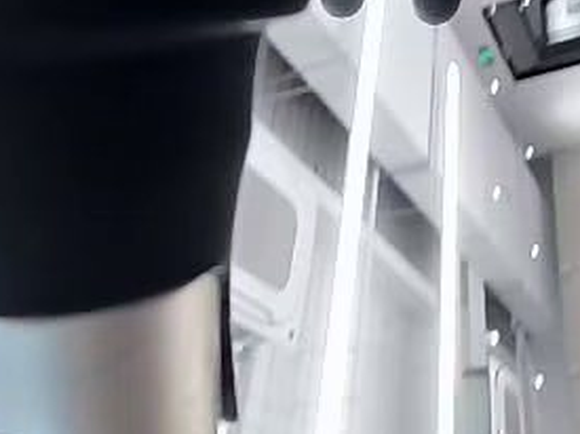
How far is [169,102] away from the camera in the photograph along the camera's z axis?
6.2 cm

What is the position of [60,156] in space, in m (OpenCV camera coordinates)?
(-0.021, -0.006, 0.059)

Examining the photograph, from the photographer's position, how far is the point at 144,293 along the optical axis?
0.066 m

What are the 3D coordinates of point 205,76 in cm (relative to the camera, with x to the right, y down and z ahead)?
(-0.8, -1.4, 6.3)

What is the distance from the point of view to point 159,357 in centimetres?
6.9

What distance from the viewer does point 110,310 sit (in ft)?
0.213

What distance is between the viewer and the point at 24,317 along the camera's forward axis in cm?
6.3

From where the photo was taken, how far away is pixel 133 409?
2.74 inches

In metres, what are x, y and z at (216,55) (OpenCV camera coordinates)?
(-0.007, -0.016, 0.062)

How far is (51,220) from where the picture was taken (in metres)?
0.060

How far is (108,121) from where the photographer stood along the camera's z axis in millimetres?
59

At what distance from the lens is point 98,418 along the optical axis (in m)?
0.068
